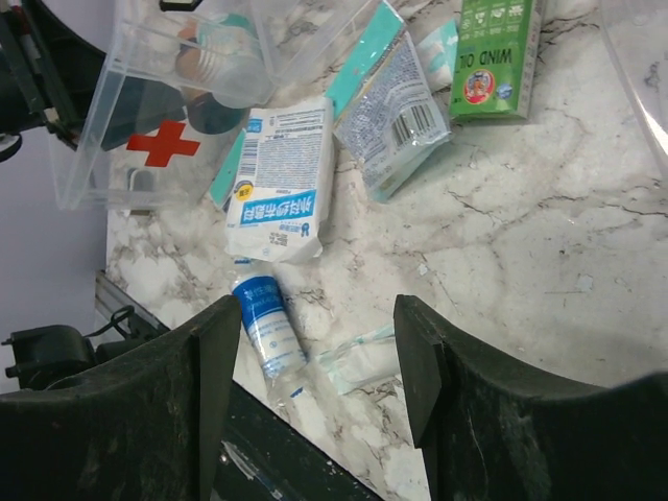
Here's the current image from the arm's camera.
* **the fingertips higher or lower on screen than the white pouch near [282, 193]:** Lower.
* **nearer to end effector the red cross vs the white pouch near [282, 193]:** The white pouch.
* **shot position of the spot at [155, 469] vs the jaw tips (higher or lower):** Lower.
